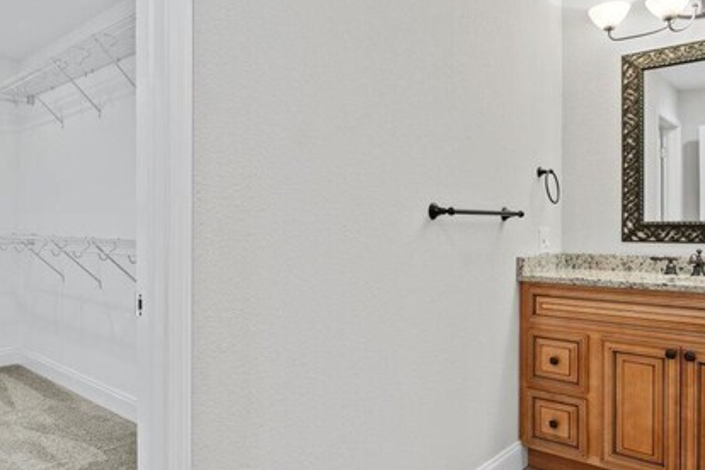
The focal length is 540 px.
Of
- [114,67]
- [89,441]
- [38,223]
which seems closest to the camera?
[89,441]

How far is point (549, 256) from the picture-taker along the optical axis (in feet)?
9.26

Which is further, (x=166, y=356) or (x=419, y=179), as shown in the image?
(x=419, y=179)

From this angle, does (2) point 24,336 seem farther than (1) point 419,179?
Yes

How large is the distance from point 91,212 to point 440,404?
8.04 feet

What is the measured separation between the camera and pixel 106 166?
10.3ft

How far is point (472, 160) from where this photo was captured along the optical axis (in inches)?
86.7

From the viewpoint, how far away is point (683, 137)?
2.71 metres

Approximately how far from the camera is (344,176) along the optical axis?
1.58 meters

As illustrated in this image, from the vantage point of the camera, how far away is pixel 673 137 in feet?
8.96

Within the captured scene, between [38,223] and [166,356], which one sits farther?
[38,223]

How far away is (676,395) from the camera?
2.21 metres

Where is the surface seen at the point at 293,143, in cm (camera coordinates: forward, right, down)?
(142, -16, -24)

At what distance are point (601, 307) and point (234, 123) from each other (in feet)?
5.88

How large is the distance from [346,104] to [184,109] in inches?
22.8

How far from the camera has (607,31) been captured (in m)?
2.84

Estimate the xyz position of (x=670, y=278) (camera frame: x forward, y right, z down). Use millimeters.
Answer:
(2374, 1268, 175)

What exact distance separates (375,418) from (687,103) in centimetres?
212

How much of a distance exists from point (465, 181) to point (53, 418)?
2570 millimetres

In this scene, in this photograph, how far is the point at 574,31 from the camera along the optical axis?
2.96 m

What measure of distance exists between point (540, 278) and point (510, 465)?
829 millimetres

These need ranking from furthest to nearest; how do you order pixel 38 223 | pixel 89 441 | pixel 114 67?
pixel 38 223, pixel 114 67, pixel 89 441

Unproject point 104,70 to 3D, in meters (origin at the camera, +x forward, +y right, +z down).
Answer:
(3.18, -1.54, -1.02)
